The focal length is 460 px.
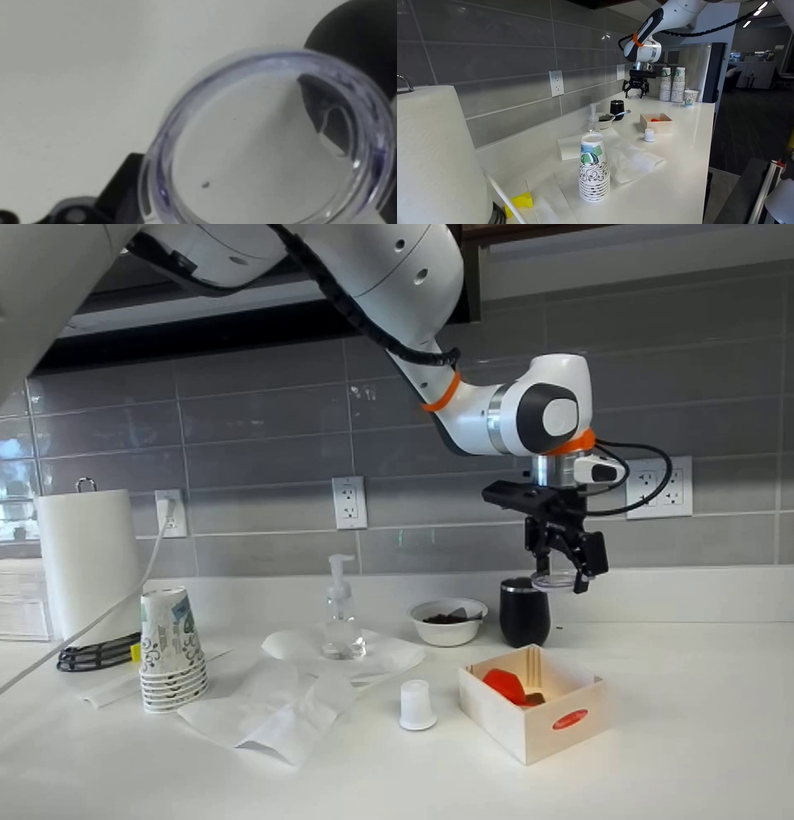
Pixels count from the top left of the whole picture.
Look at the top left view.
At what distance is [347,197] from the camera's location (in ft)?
0.55

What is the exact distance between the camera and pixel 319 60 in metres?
0.15

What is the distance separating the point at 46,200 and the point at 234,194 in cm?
12.8

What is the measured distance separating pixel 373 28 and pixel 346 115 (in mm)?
83

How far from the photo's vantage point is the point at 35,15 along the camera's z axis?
0.820 ft

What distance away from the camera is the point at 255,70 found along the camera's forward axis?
0.475ft

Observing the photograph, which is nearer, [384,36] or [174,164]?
[174,164]

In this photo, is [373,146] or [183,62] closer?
[373,146]

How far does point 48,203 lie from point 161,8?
150 mm

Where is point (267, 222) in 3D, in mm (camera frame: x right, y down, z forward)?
(50, 81, 339)

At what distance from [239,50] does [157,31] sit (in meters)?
0.05

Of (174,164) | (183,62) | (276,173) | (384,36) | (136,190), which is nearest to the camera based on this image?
(136,190)

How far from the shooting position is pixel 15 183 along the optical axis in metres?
0.29

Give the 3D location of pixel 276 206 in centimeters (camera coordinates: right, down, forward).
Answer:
(5.5, 6.8, 33.4)

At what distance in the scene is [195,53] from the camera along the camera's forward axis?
0.906 feet

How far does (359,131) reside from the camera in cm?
15.8

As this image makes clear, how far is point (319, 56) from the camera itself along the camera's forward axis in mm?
146
